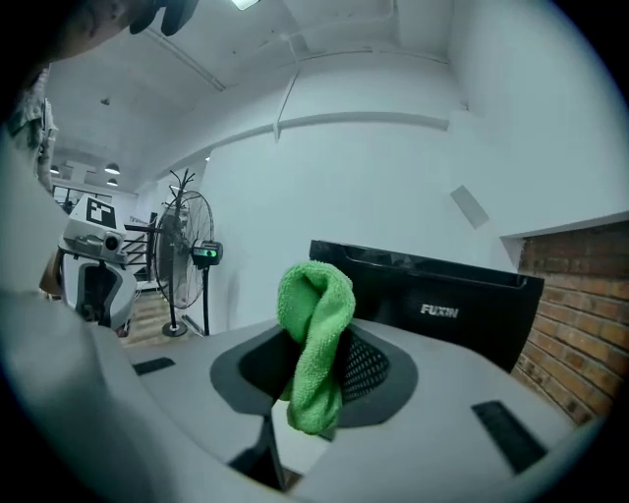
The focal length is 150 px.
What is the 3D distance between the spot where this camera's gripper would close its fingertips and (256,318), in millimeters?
1130

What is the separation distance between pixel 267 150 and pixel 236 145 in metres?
0.496

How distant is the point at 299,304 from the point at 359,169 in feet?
3.058

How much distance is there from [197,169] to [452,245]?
273.9 cm

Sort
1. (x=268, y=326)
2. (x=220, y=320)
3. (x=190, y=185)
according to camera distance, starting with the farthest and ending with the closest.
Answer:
1. (x=190, y=185)
2. (x=220, y=320)
3. (x=268, y=326)

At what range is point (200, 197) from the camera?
54.00 inches

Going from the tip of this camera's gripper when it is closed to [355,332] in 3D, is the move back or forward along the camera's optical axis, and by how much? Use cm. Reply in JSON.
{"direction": "back", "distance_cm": 3.5}

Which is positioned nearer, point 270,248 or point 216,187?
point 270,248

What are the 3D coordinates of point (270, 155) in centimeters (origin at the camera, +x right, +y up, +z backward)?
(-36.6, 72.8, -105.7)

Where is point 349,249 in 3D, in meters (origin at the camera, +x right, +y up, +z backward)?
(0.051, -0.004, -0.223)

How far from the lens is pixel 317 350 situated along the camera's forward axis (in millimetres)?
71

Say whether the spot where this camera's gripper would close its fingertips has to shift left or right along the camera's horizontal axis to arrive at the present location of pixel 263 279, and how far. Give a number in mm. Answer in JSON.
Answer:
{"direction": "left", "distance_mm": 364}

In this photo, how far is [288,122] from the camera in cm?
98.3

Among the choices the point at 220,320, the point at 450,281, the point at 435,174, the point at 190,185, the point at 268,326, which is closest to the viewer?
the point at 268,326

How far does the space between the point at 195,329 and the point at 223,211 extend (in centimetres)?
136.3

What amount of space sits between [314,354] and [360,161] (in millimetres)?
988

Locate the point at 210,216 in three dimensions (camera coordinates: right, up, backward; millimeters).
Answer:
(-1005, 282, -1226)

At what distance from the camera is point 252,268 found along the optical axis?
1046mm

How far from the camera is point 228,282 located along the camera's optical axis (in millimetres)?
1129

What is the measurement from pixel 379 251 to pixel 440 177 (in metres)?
0.865

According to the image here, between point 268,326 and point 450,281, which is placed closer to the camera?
point 268,326

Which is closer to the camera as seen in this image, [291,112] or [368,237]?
[368,237]

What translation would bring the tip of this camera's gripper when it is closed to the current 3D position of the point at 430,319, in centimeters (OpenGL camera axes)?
(16.3, -4.7, -5.3)

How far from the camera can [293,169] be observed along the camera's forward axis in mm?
976

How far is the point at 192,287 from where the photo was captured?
1.327 m

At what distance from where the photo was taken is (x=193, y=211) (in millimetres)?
1406

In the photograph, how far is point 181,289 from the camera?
1417 millimetres
